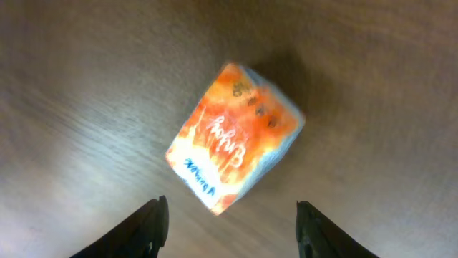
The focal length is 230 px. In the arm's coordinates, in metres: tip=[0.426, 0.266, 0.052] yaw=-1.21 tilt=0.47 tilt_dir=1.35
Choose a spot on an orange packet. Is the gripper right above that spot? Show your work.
Orange packet: at (239, 132)
Where the gripper would land: (237, 200)
Offset right in the picture ~ 0.001 m
Offset up in the picture ~ 0.032 m
Picture right, in the arm's axes = (cos(yaw), sin(yaw)) = (cos(-1.21), sin(-1.21)) = (0.353, -0.936)
Picture up, in the arm's axes = (-sin(yaw), cos(yaw)) = (0.936, 0.353)
Move = offset right * picture right + offset up * picture up = 0.001 * (0.353, -0.936) + 0.032 * (0.936, 0.353) = (0.030, 0.010) m
Target = tip + move = (0.426, 0.266) + (0.030, 0.010) = (0.456, 0.276) m
Length of the move = sqrt(0.030**2 + 0.010**2) = 0.032 m
Lined up (within 0.02 m)? 0.032 >= 0.02, so no
